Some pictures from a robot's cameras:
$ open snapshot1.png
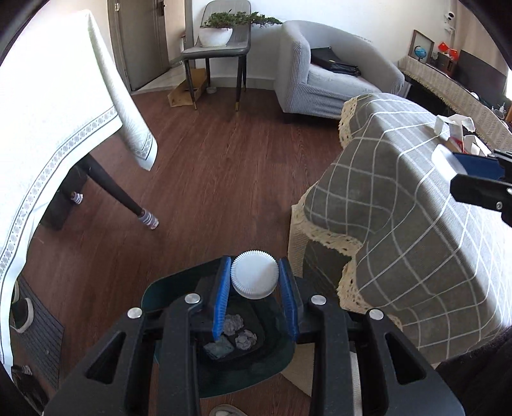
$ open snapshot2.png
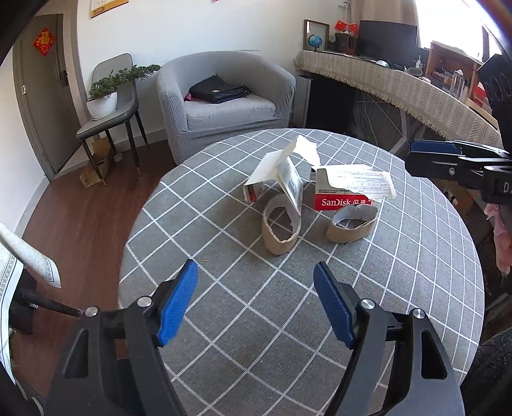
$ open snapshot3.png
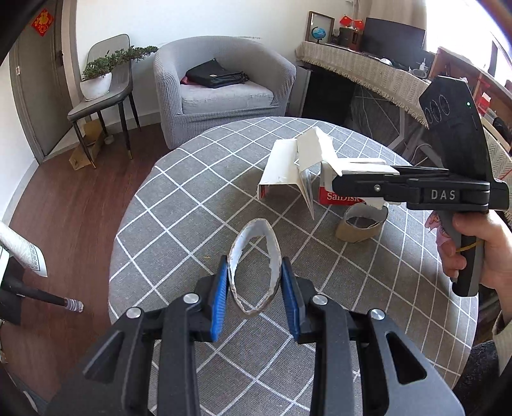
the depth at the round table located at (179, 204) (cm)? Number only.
17.7
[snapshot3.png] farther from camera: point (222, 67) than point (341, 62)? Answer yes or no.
yes
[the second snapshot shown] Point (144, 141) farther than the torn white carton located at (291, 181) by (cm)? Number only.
118.7
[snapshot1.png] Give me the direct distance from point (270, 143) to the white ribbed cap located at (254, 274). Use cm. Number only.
94.0
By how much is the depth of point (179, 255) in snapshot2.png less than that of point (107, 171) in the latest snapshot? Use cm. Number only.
78.7
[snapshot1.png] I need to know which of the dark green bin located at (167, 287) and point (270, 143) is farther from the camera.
point (270, 143)
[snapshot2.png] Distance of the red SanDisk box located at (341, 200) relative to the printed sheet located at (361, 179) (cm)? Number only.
4.0
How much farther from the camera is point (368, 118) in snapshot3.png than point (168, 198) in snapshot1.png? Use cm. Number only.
51.1
